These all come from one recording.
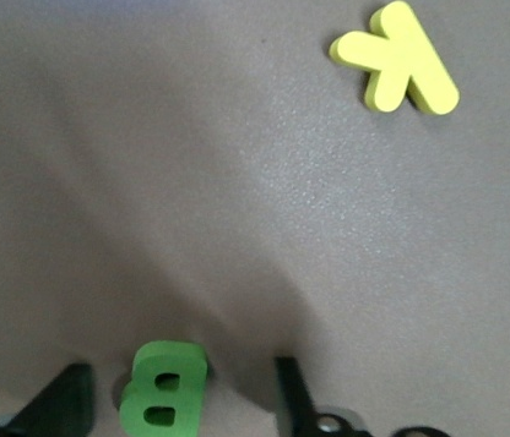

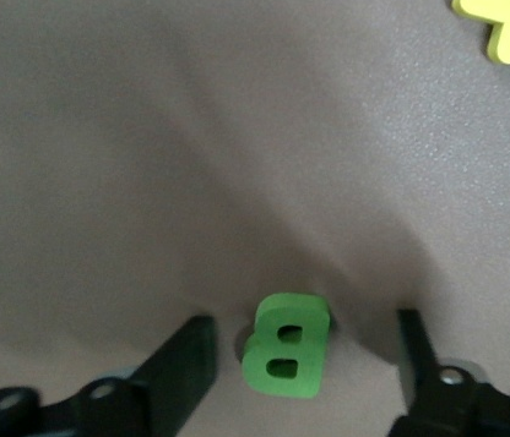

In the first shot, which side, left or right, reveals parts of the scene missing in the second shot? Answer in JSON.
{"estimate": "right"}
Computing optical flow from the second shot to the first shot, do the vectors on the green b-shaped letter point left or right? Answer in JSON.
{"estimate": "left"}
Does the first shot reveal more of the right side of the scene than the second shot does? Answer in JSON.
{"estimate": "yes"}
